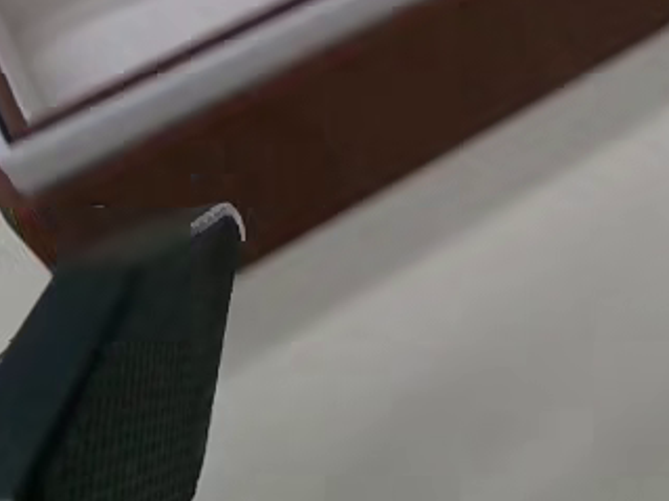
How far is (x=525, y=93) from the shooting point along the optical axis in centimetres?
20.8

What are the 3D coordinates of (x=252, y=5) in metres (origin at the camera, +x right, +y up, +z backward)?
(-0.019, 0.058, -0.193)

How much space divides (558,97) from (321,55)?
81 millimetres

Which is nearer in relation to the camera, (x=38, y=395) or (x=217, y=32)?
(x=38, y=395)

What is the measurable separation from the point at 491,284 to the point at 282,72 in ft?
0.226

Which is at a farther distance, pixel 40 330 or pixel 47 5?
pixel 47 5

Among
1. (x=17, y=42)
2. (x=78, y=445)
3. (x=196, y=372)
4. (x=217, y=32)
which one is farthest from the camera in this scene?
(x=17, y=42)

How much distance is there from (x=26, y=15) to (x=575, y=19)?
0.130 m

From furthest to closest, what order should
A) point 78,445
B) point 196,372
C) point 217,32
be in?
point 217,32 → point 196,372 → point 78,445

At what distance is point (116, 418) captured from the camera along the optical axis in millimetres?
69

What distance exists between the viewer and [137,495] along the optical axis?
74mm

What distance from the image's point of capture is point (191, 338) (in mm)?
88

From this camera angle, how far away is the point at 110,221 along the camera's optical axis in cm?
16.7

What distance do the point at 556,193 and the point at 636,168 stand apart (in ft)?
0.072

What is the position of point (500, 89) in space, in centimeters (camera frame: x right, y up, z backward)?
(4.2, 4.1, -20.2)

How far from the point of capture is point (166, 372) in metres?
0.080

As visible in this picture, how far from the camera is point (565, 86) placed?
21.6cm

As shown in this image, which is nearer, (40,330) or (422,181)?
(40,330)

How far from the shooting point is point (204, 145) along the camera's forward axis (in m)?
0.164

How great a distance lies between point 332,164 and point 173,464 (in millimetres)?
115

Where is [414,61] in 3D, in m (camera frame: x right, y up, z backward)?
(0.017, 0.041, -0.177)

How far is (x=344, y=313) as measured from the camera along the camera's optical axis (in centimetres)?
19.3
